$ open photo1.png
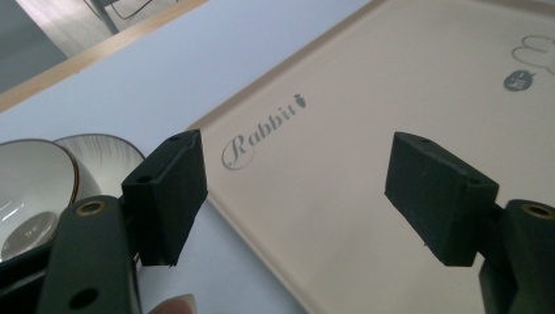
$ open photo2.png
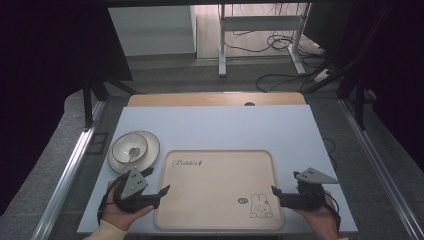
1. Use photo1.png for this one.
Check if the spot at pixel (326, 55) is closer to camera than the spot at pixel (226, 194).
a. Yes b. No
b.
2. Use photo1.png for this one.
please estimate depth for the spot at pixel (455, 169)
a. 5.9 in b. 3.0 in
b.
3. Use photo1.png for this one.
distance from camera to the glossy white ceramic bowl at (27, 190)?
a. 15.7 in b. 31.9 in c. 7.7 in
c.
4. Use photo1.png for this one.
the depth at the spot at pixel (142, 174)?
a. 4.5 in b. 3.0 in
b.
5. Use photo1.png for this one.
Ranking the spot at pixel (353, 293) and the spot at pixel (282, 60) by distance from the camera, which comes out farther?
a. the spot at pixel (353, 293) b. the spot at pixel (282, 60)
b.
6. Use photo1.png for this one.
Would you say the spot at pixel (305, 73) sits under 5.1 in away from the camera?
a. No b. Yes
a.
